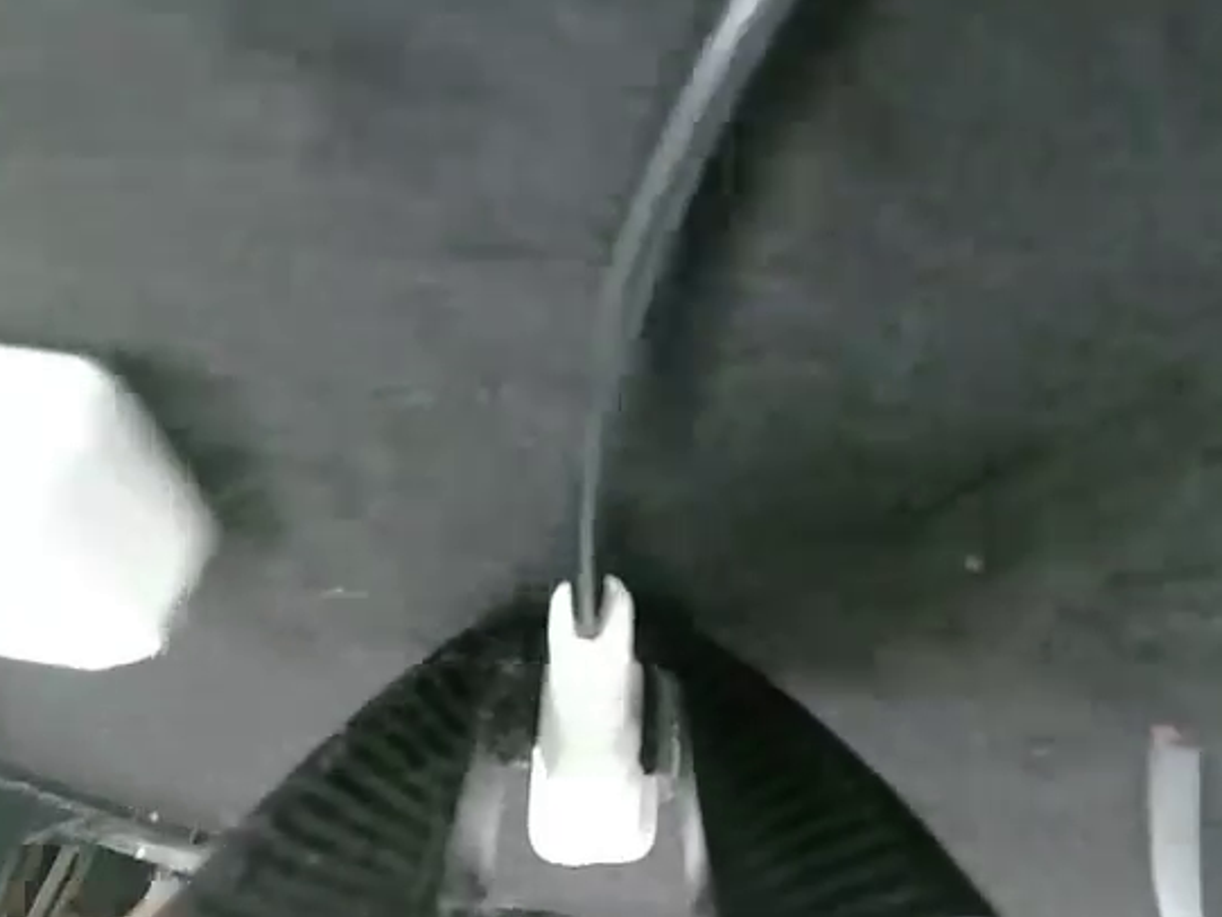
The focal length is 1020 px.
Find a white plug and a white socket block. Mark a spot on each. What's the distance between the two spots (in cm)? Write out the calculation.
White plug: pixel (595, 800), depth ≈ 12.4 cm
White socket block: pixel (73, 525), depth ≈ 9.6 cm
Offset in the image plane ≈ 5.8 cm
Depth offset = 12.4 − 9.6 = 2.8 cm
Total distance = √(offset in the image plane² + depth offset²) = √(5.8² + 2.8²) = 6.4 cm
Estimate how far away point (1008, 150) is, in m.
0.064
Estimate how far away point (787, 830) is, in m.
0.094
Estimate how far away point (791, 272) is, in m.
0.075
